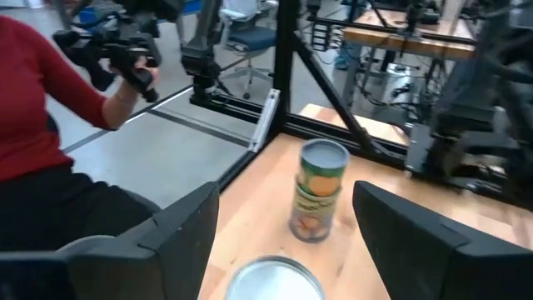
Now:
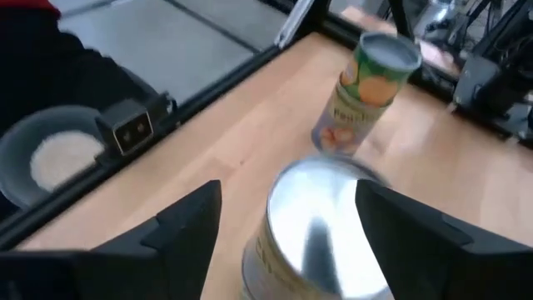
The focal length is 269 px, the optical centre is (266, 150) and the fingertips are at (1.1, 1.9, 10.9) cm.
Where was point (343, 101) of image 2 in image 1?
[302, 196]
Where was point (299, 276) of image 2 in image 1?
out of view
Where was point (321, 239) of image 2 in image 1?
out of view
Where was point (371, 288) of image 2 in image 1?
out of view
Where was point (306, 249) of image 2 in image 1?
out of view
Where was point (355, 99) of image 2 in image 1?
[309, 194]
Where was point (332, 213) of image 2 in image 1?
out of view
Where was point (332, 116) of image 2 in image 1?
[298, 208]
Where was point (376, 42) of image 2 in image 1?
[314, 148]
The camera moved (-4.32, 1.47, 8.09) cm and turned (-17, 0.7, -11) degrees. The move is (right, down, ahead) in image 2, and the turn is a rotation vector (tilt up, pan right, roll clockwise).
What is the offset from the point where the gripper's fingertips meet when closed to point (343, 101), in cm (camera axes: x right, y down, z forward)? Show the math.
Match in image 1: (302, 196)
Lens distortion: small
With the camera's turn undone = (302, 196) rotated by (17, -0.7, 11) degrees = (297, 122)
Shift in x = 297 - 343 = -46 px
Pixels from centre = 297 - 266 = 31 px
Depth = (focal length * move right - pixels from centre * move ahead) / shift = (269 * (-4.32) - 31 * 8.09) / (-46) = (-1162.08 - 250.79) / (-46) = -1412.87 / (-46) = 30.7 cm
Right of the camera = (x - centre x) * depth / focal length = (343 - 266) * 30.7 / 269 = 8.8 cm
Down from the camera = (y - centre y) * depth / focal length = (101 - 150) * 30.7 / 269 = -5.6 cm
From the fingertips = (right, down, depth) - fingertips = (8.8, -5.6, 30.7) - (1.1, 1.9, 10.9) = (7.7, -7.5, 19.8) cm
Is that point where the fingertips would close? no
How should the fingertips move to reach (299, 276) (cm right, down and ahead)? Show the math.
Match in image 1: out of view, so can't triangulate
Depth by eye ≈ 9.9 cm
Right of the camera = (x - centre x) * depth / focal length = (299 - 266) * 9.9 / 269 = 1.2 cm
Down from the camera = (y - centre y) * depth / focal length = (276 - 150) * 9.9 / 269 = 4.6 cm
From the fingertips = (right, down, depth) - fingertips = (1.2, 4.6, 9.9) - (1.1, 1.9, 10.9) = (0.1, 2.7, -1.0) cm
Is that point where the fingertips would close? no
